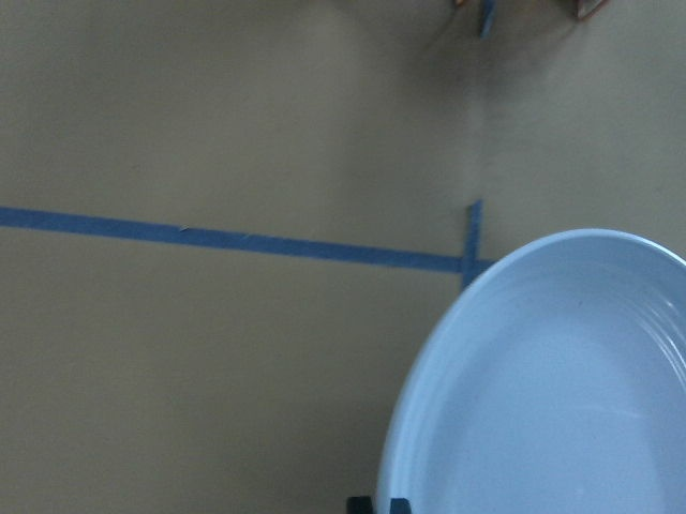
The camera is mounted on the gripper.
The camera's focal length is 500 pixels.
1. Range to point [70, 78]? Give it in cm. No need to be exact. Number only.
27
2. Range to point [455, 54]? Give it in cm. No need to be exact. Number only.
32
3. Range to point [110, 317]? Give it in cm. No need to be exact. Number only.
26
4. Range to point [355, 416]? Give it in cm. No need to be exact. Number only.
28
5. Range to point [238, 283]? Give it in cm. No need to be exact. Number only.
27
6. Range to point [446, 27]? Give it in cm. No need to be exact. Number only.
32
